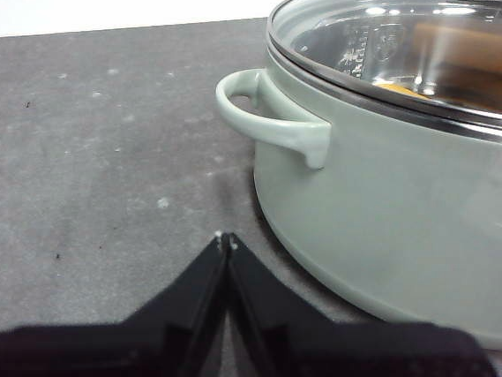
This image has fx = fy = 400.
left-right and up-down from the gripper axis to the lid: 14.3 cm right; 5.4 cm up.
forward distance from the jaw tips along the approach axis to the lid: 21.6 cm.
